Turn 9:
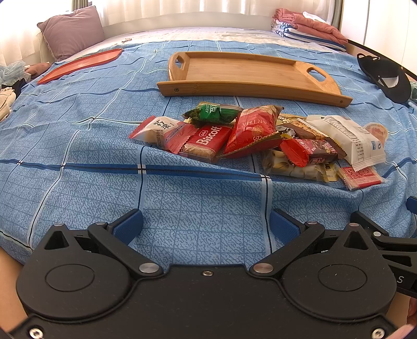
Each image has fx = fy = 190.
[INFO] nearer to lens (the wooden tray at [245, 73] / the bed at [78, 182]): The bed.
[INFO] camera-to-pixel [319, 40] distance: 41.4 in.
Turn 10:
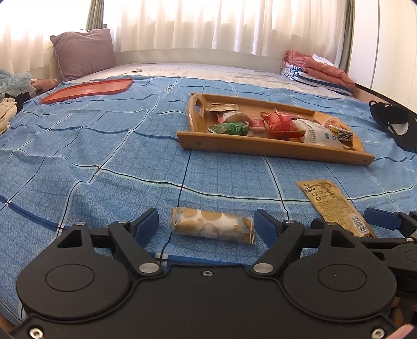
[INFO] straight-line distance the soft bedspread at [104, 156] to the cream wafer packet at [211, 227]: 7.1 in.
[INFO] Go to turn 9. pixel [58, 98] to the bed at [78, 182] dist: 13.1 in.
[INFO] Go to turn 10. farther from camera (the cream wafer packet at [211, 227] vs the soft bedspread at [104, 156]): The soft bedspread.
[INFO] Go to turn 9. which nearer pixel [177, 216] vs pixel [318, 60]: Pixel [177, 216].
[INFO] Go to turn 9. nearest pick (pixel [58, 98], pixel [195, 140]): Pixel [195, 140].
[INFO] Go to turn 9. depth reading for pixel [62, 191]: 6.2 in.
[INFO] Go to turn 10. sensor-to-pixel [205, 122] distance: 13.3 in.
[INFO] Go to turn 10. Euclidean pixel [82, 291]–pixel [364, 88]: 69.0 in.
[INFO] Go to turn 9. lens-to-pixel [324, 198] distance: 5.9 in.
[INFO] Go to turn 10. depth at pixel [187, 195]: 7.6 in.
